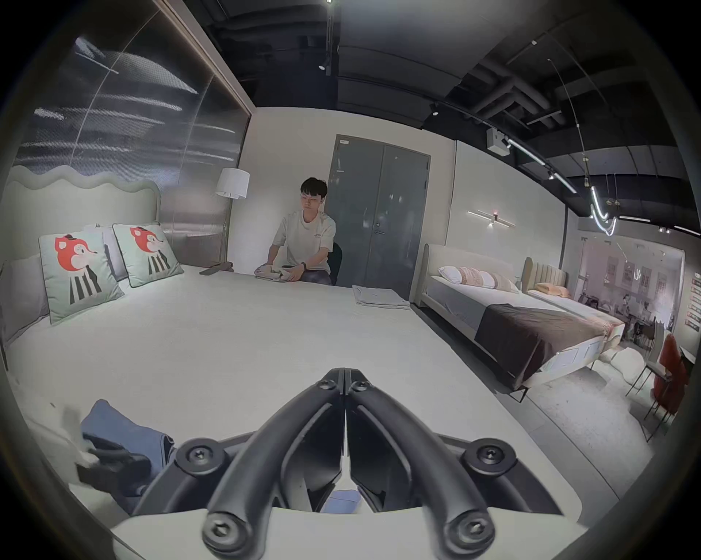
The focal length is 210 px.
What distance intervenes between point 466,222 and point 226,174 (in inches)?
131.74

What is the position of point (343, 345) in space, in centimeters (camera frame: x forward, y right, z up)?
(62.8, -2.3, -19.9)

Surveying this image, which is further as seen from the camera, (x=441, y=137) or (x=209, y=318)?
(x=441, y=137)

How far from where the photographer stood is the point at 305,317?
0.792m

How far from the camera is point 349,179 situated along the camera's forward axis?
2.650 meters

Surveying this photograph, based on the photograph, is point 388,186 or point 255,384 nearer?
point 255,384

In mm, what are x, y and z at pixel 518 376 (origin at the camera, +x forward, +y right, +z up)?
(997, 1130, -641)

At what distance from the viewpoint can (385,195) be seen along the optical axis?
2.749m

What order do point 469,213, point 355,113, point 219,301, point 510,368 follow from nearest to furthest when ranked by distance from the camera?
point 219,301 → point 510,368 → point 355,113 → point 469,213

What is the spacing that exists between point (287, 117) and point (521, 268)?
4.854 metres

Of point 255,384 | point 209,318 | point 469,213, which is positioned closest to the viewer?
point 255,384

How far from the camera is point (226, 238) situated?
257.4cm

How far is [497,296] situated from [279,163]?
3.250 metres

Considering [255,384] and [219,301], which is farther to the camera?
[219,301]

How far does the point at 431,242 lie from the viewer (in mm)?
2953

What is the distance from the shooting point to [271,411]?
32.3 cm

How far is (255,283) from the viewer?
3.607 feet

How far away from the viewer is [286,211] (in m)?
2.640

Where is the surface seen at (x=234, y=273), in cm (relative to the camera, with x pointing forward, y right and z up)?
(124.3, -76.7, 5.3)

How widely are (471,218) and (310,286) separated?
291.5cm

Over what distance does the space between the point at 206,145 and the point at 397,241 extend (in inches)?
109.31

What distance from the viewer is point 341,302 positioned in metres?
1.031

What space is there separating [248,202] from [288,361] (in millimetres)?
2731
